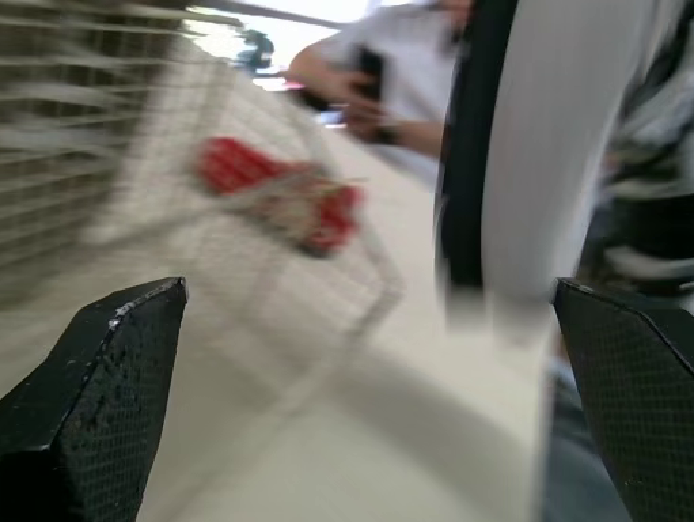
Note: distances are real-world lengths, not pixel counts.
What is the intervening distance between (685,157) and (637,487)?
26.2 cm

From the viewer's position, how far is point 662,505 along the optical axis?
69 millimetres

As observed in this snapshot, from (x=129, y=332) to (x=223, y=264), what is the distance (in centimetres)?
33.7

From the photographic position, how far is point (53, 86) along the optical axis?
20.1 centimetres

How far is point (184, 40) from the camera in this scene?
0.775ft

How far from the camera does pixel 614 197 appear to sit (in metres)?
0.322

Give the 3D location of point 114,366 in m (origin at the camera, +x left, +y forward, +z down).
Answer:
(0.030, 0.067, 0.013)

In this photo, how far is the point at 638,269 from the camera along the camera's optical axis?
12.87 inches

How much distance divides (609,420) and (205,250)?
35.6cm

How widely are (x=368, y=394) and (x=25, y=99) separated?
269mm

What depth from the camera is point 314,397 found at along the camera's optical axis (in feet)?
1.128

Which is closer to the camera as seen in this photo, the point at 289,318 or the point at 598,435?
the point at 598,435

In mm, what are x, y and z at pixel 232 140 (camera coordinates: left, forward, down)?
(101, 469, -106)

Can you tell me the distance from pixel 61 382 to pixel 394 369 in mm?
357

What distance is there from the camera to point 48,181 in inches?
9.03

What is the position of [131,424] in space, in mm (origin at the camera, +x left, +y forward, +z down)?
(29, 72, 22)

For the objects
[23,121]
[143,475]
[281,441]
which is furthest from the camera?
[281,441]

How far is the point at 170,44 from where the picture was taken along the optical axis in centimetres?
23.2

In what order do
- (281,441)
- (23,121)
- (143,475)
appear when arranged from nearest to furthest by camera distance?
(143,475)
(23,121)
(281,441)

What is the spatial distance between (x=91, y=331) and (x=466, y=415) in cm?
37.3

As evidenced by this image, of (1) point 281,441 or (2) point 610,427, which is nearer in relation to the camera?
(2) point 610,427

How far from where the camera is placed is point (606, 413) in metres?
0.083
